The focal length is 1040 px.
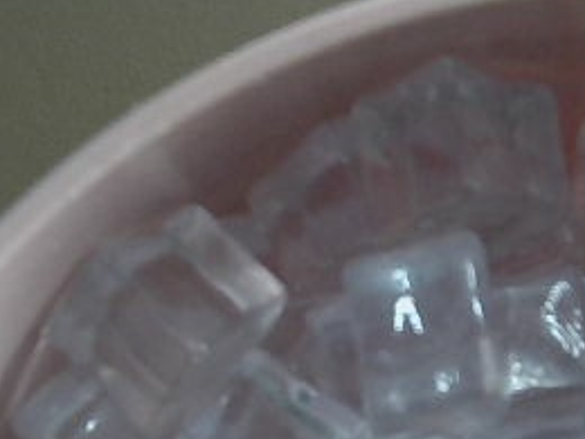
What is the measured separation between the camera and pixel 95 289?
14.9cm

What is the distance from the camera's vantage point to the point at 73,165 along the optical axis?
11.0cm

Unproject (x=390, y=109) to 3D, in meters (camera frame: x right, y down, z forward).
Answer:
(0.014, -0.015, 0.144)

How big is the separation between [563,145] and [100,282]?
0.245ft

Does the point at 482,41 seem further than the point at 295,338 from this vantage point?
No

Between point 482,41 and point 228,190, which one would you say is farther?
point 228,190

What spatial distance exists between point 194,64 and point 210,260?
65mm

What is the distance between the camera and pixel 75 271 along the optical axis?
0.475 feet

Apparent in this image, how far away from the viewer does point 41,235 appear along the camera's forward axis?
114 mm

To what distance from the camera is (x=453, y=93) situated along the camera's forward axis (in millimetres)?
142

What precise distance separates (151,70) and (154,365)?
0.076 m

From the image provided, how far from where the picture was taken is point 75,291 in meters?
0.148

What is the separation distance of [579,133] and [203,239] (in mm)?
62

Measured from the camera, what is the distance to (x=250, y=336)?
155mm

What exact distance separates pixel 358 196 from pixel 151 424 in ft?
0.148

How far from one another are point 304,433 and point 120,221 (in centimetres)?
4.2

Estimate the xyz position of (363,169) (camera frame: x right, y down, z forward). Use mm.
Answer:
(10, -7, 148)

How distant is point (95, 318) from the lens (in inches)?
5.93

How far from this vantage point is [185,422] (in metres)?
0.154

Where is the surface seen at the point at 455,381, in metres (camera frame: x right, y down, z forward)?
(0.024, 0.024, 0.150)
